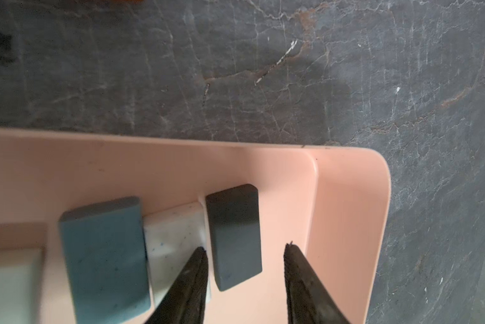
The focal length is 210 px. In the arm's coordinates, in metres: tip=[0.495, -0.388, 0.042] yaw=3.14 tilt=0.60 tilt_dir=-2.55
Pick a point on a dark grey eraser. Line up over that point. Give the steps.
Dark grey eraser: pixel (234, 236)
Going straight down, the gripper lands at: (240, 254)
Error right in the image ≈ -0.004 m
Error up in the image ≈ 0.009 m
Image right, in the arm's axes = (cos(yaw), sin(yaw)) = (cos(3.14), sin(3.14)) = (-1.000, 0.002)
Image up, in the arm's axes = (-sin(yaw), cos(yaw)) = (-0.002, -1.000)
Move = error right × image right + error up × image up = -0.004 × (-1.000, 0.002) + 0.009 × (-0.002, -1.000) = (0.004, -0.009) m
New position = tip + move = (0.495, -0.388) + (0.004, -0.009) = (0.499, -0.397) m
Distance to move = √(0.004² + (-0.009)²) = 0.010 m
Lined up before moving (within 0.02 m)? 0.010 < 0.02, so yes
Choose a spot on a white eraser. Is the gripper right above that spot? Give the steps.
White eraser: pixel (173, 238)
Going straight down, the gripper lands at: (240, 254)
Error right in the image ≈ -0.030 m
Error up in the image ≈ 0.016 m
Image right, in the arm's axes = (cos(yaw), sin(yaw)) = (cos(3.14), sin(3.14)) = (-1.000, 0.002)
Image up, in the arm's axes = (-sin(yaw), cos(yaw)) = (-0.002, -1.000)
Move = error right × image right + error up × image up = -0.030 × (-1.000, 0.002) + 0.016 × (-0.002, -1.000) = (0.030, -0.016) m
New position = tip + move = (0.495, -0.388) + (0.030, -0.016) = (0.525, -0.404) m
Distance to move = √(0.030² + (-0.016)²) = 0.034 m
Lined up (within 0.02 m)? 0.034 ≥ 0.02, so no
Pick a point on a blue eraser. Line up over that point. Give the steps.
Blue eraser: pixel (105, 264)
Going straight down, the gripper lands at: (240, 254)
Error right in the image ≈ -0.052 m
Error up in the image ≈ 0.014 m (as if seen from straight overhead; perspective puts the point's pixel below the landing spot)
Image right, in the arm's axes = (cos(yaw), sin(yaw)) = (cos(3.14), sin(3.14)) = (-1.000, 0.002)
Image up, in the arm's axes = (-sin(yaw), cos(yaw)) = (-0.002, -1.000)
Move = error right × image right + error up × image up = -0.052 × (-1.000, 0.002) + 0.014 × (-0.002, -1.000) = (0.052, -0.014) m
New position = tip + move = (0.495, -0.388) + (0.052, -0.014) = (0.547, -0.402) m
Distance to move = √(0.052² + (-0.014)²) = 0.054 m
Lined up before moving (within 0.02 m)? 0.054 ≥ 0.02, so no
